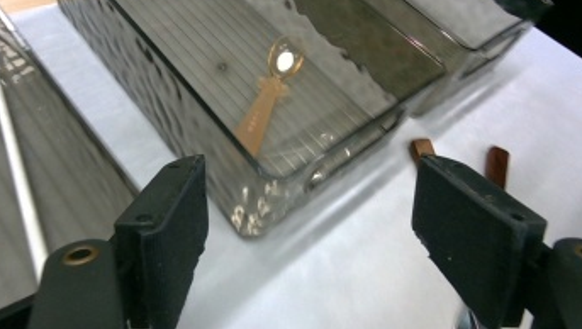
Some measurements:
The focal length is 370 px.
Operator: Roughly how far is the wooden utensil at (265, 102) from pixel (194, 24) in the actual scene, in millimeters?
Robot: I get 102 mm.
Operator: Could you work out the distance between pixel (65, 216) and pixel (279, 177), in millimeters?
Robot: My estimate is 129 mm.
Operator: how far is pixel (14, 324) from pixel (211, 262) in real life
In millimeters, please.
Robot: Approximately 152 mm.
